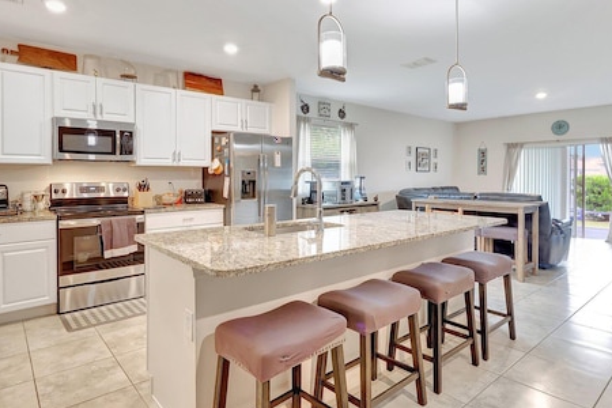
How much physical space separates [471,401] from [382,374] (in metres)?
0.50

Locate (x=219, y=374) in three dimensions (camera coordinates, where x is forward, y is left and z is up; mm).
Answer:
(1572, 353, -686)

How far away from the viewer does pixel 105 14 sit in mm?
2885

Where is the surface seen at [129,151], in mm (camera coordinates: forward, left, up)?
(3847, 1832, 551)

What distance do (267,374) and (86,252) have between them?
278 cm

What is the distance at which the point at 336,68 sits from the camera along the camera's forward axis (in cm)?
200

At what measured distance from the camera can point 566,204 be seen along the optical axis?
858cm

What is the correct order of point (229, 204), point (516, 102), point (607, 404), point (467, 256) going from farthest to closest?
1. point (516, 102)
2. point (229, 204)
3. point (467, 256)
4. point (607, 404)

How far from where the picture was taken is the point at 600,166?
8.19m

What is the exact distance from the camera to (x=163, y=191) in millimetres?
4490

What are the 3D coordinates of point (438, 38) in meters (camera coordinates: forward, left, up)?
(3.57, -1.25, 1.57)

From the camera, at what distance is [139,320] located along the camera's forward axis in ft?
10.8

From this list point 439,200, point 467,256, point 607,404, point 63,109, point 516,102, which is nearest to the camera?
point 607,404

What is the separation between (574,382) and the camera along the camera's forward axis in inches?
95.2

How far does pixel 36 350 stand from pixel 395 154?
664cm

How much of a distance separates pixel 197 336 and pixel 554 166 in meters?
9.32

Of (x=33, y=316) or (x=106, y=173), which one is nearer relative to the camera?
(x=33, y=316)

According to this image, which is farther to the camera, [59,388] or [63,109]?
[63,109]

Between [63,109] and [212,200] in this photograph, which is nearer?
[63,109]

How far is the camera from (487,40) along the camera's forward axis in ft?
11.9

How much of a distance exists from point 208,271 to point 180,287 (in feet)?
1.49

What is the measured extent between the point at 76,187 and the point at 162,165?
870mm

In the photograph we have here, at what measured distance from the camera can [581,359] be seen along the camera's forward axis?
8.88 ft
